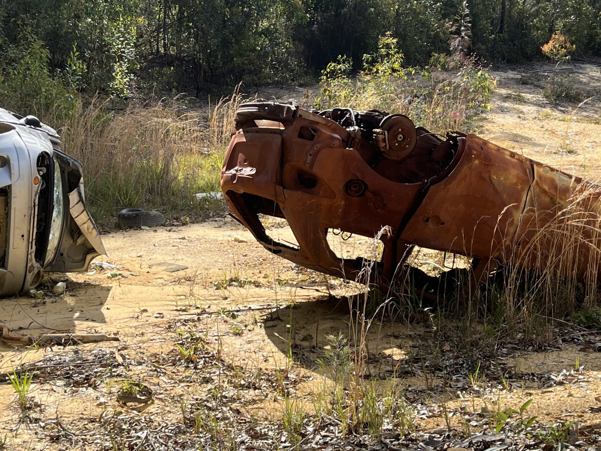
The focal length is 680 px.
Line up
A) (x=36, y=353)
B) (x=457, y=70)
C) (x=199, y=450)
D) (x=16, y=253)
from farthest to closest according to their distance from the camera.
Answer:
(x=457, y=70) > (x=16, y=253) > (x=36, y=353) > (x=199, y=450)

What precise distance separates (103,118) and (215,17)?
9.89m

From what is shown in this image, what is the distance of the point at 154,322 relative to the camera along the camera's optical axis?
184 inches

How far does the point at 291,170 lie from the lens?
14.2ft

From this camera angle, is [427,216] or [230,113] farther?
[230,113]

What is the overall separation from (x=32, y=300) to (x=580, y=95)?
17269mm

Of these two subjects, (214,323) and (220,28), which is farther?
(220,28)

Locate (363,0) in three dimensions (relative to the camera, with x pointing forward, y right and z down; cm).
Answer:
(2182, 202, -726)

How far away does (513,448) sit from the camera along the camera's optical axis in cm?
286

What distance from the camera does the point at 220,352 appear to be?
4.01 m

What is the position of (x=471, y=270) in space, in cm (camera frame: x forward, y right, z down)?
(480, 119, 31)

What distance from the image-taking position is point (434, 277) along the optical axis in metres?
5.11

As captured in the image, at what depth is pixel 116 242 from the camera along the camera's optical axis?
739 cm

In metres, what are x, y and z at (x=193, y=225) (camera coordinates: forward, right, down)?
(8.45, -1.34, 0.00)

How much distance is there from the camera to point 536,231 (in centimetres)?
468

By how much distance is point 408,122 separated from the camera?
14.8 feet

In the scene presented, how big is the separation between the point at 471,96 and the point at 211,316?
12.0 m

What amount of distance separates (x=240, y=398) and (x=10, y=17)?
1414cm

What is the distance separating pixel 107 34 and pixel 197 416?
48.7ft

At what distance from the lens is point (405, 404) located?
332 cm

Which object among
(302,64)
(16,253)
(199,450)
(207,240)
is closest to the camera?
(199,450)

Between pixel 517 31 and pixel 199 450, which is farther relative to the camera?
pixel 517 31

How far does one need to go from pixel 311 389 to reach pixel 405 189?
4.96 ft
